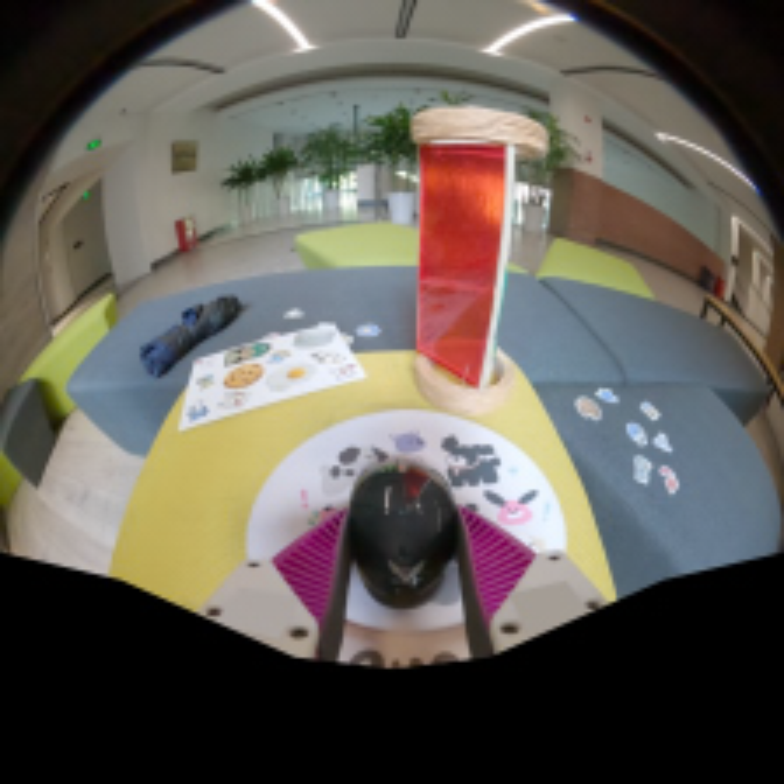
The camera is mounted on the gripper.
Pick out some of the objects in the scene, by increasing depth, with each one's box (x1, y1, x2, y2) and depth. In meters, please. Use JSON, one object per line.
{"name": "small sticker", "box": [634, 455, 651, 486], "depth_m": 0.263}
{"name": "small sticker", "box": [626, 424, 648, 448], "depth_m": 0.307}
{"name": "rectangular white sticker sheet", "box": [178, 322, 368, 430], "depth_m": 0.341}
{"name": "small sticker", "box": [574, 396, 602, 420], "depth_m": 0.348}
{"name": "dark blue folded umbrella", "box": [140, 298, 242, 378], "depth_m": 0.431}
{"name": "white plant pot", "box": [388, 192, 416, 224], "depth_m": 3.221}
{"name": "red fire extinguisher box", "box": [175, 217, 200, 252], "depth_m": 3.610}
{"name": "white plant pot", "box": [525, 203, 546, 234], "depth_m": 3.750}
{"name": "green plant", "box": [259, 147, 301, 200], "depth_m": 4.378}
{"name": "green plant", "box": [301, 126, 357, 189], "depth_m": 4.384}
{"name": "white plant pot", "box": [322, 189, 340, 214], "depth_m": 4.836}

